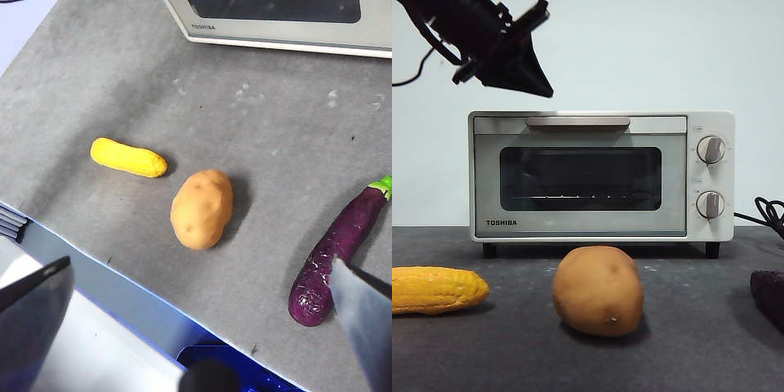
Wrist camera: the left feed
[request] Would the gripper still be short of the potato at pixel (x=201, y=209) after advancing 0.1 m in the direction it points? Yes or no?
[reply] yes
